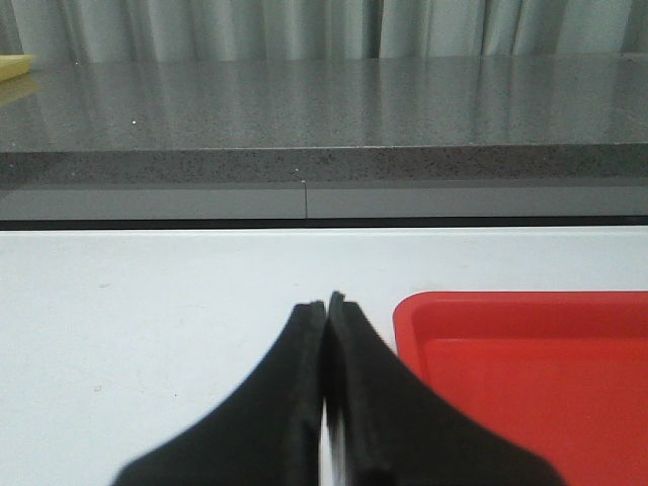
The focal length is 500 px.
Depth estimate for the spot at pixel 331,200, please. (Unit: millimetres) 565 mm.
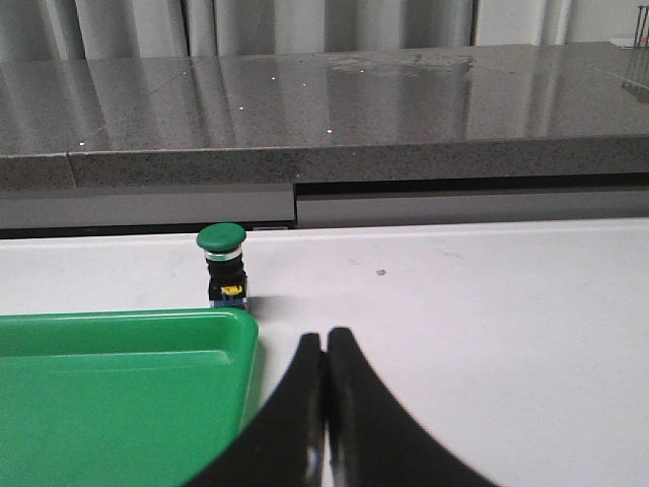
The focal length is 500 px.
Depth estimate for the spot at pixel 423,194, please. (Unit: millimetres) 550 mm.
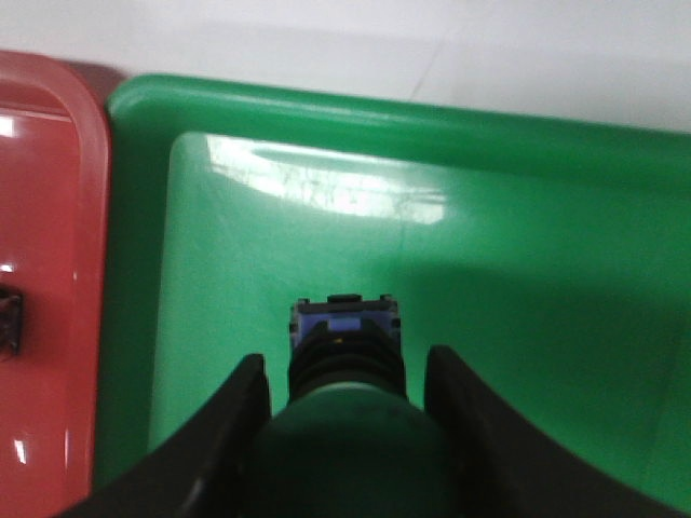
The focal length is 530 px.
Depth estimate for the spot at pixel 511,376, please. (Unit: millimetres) 218 mm.
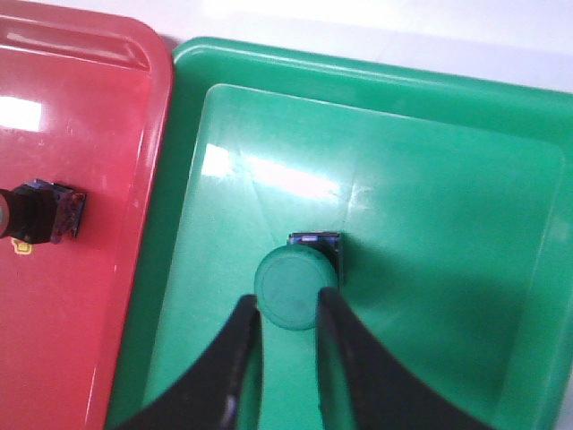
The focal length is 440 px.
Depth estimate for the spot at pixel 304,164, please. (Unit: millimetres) 273 mm.
